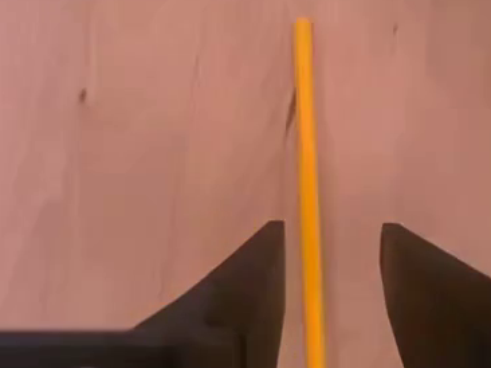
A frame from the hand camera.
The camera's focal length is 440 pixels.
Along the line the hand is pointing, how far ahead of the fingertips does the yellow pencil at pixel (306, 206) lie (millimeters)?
73
